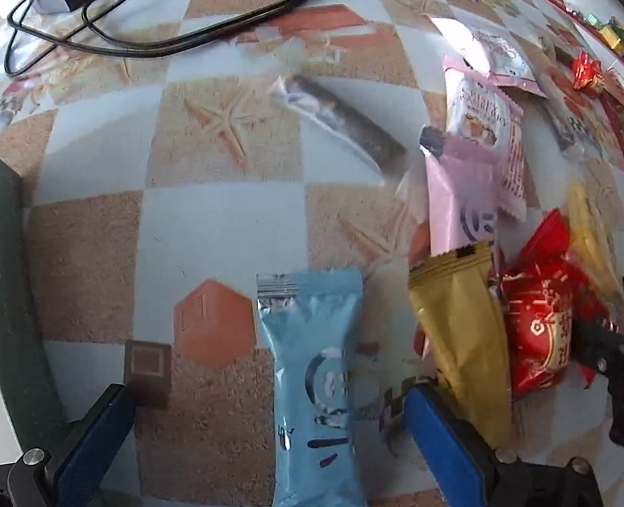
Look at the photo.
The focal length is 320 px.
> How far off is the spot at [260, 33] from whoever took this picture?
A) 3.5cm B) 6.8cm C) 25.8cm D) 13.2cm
D
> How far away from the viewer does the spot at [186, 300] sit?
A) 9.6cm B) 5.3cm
A
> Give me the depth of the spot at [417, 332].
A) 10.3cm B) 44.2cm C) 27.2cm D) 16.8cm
A
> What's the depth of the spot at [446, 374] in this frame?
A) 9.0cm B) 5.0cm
A
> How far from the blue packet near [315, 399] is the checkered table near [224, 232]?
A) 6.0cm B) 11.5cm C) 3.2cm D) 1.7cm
A
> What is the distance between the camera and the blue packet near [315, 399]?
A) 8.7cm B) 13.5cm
A
